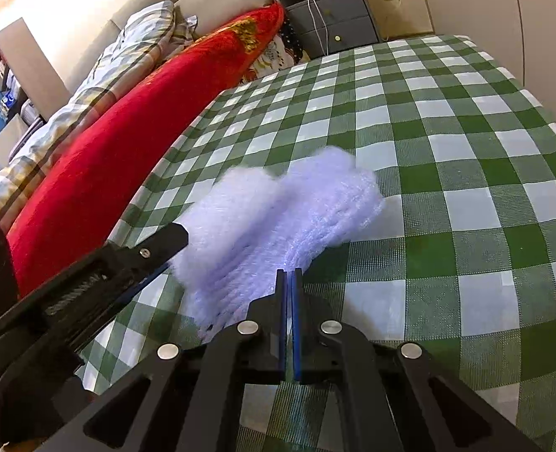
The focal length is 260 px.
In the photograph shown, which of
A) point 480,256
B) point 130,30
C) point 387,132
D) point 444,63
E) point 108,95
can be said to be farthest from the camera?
point 130,30

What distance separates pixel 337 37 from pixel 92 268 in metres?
1.10

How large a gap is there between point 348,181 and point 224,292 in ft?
0.30

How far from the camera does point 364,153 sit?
0.18 m

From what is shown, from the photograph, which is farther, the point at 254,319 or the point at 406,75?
the point at 406,75

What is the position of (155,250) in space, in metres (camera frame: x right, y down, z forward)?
(-0.067, 0.014, 0.130)

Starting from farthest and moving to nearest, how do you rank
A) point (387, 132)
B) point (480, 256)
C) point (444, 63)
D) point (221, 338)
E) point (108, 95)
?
point (108, 95)
point (444, 63)
point (387, 132)
point (480, 256)
point (221, 338)

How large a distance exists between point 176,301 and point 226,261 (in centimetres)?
7.5

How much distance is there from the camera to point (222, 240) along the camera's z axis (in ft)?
0.46

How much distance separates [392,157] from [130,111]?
0.37 meters

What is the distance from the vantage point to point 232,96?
0.43 meters

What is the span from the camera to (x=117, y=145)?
29.6cm

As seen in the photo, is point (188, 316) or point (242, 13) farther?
point (242, 13)

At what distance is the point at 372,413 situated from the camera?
0.04 m

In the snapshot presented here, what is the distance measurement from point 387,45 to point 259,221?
37.9cm

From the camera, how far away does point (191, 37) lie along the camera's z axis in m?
0.89

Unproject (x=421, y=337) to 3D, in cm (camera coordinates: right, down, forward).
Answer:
(6.4, 5.2, 9.6)

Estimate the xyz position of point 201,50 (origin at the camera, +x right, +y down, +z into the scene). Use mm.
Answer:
(-179, -395, 466)

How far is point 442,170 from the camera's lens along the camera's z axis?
14.1 cm

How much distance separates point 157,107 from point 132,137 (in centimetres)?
7.6

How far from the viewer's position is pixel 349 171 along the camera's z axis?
14.0 centimetres

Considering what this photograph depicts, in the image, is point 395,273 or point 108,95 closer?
point 395,273

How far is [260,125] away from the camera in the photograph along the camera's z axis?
29.6cm
